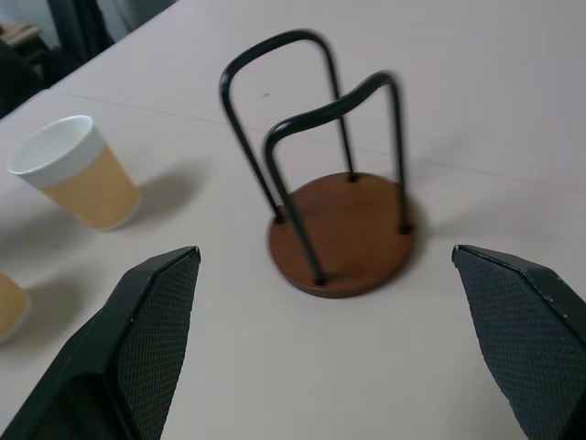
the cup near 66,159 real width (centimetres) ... 6.6
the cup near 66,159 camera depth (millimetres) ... 280
